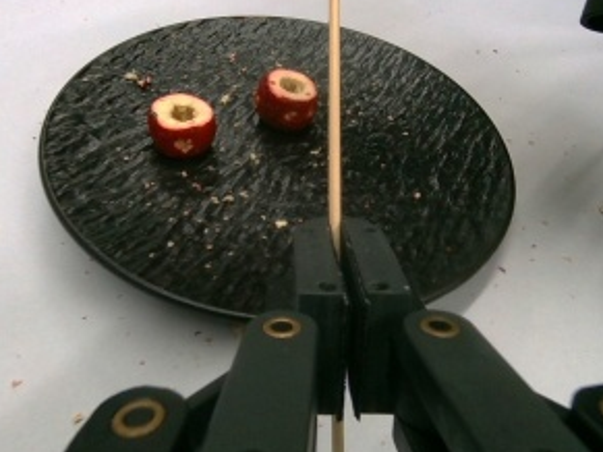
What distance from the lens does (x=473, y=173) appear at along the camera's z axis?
0.682 feet

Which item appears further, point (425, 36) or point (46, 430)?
point (425, 36)

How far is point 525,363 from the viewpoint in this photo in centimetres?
16.7

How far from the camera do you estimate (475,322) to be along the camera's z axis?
0.176 meters

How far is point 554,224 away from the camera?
0.218 meters

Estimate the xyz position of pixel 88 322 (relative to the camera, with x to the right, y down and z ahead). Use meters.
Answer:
(-0.075, 0.034, 0.155)

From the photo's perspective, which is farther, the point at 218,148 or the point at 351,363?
the point at 218,148

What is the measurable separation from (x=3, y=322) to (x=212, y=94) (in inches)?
5.66

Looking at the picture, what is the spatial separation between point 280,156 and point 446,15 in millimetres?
240

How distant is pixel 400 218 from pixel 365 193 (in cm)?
2.1

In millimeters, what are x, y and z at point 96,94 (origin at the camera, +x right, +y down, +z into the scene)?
(-97, -62, 209)

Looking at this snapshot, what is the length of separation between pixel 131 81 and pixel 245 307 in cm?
14.4

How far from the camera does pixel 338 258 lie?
9.6 centimetres

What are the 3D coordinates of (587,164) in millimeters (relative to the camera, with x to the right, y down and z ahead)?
(159, -34, 254)

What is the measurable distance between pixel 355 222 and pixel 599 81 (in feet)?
1.021

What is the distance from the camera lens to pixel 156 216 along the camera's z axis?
0.171 m

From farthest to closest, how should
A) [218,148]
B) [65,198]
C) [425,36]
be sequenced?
[425,36]
[218,148]
[65,198]

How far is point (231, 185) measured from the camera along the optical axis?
19.4 cm

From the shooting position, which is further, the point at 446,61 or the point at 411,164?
the point at 446,61

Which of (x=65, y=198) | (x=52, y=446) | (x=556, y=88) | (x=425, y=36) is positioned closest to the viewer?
(x=52, y=446)

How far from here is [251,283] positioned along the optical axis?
15.3cm

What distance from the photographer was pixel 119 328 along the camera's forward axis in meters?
0.155

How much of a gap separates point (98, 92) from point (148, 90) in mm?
24
